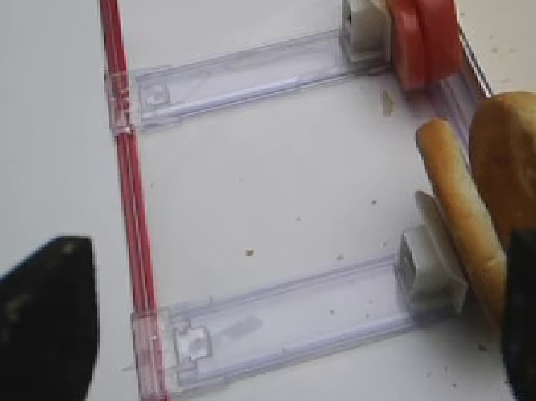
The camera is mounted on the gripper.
Should the end effector go left or right so it's aligned with the red strip at pixel (127,144)?
Answer: I'm going with left.
How deep is the red strip at pixel (127,144) relative to the fingertips, in the gripper's pointing direction (centimetres)?
Answer: 25.7 cm or so.
I'm aiming for the tomato at pixel (406,34): left or right from here?
Answer: That's right.
